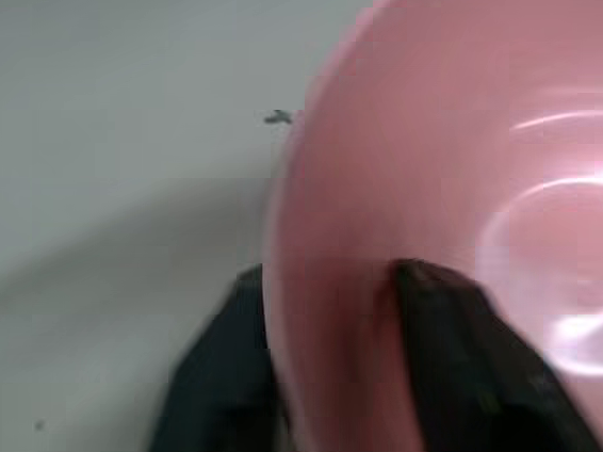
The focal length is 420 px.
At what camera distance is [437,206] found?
9.9 cm

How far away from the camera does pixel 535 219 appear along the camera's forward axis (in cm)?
10.6

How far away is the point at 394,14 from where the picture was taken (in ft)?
0.219

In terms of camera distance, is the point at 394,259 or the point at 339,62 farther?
the point at 394,259

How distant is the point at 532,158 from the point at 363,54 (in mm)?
64

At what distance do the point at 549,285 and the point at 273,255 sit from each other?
0.079 m

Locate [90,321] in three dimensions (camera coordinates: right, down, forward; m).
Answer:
(-0.054, 0.025, 0.107)

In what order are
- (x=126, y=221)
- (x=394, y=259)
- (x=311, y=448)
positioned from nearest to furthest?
(x=311, y=448), (x=394, y=259), (x=126, y=221)

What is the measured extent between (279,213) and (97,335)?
7.1cm

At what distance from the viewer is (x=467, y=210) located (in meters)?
0.103

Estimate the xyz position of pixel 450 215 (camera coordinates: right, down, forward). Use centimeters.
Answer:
(3.6, -0.2, 10.2)

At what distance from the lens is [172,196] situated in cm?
12.6

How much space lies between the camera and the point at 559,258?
106mm

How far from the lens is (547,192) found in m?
0.107

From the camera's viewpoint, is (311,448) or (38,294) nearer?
(311,448)

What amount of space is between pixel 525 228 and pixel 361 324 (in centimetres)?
5.5

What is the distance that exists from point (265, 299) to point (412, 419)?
0.036 meters

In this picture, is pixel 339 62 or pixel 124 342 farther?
pixel 124 342

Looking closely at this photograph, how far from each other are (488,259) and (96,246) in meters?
0.105

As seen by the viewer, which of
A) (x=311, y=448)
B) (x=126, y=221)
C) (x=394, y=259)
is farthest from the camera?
(x=126, y=221)

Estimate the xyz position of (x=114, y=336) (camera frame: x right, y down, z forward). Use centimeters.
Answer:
(-4.7, 2.8, 10.5)

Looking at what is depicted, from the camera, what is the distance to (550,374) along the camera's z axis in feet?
0.206

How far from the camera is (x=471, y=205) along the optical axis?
4.07 inches
